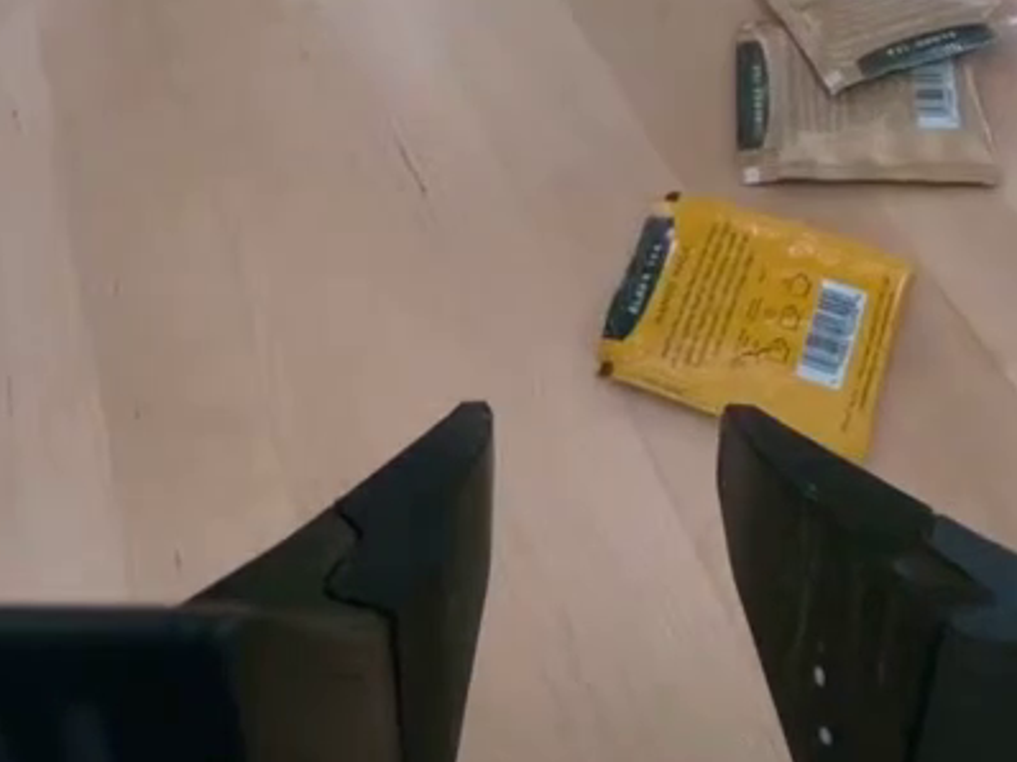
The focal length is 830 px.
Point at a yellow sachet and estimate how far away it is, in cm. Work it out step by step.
Location: (755, 303)
Endpoints: (626, 276), (888, 362)
Size in the image = sqrt((888 - 626)**2 + (362 - 276)**2) = 276 px
Real size ~ 7.5 cm
Distance = focal length * real size / size in the image = 830 * 7.5 / 276 = 22.6 cm
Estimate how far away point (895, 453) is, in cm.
21.4
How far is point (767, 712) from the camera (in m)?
0.191
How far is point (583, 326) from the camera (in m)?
0.241
